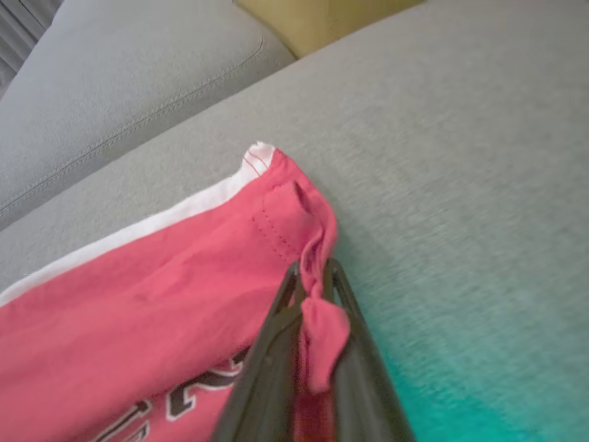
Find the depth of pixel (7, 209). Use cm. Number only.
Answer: 39.0
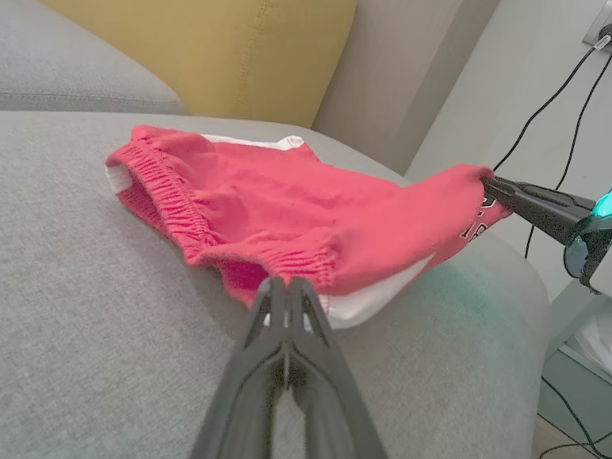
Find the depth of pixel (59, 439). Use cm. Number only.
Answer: 12.2
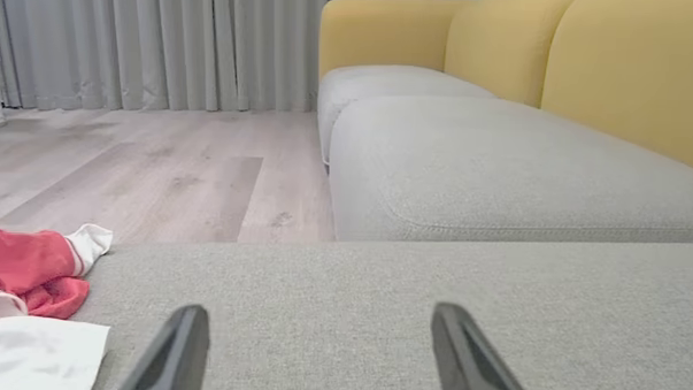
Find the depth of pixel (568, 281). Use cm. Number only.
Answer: 40.7
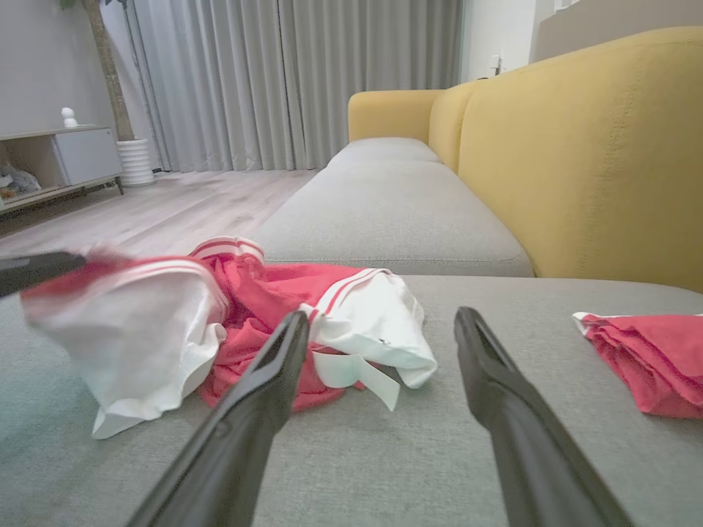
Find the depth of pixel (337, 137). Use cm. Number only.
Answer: 365.2
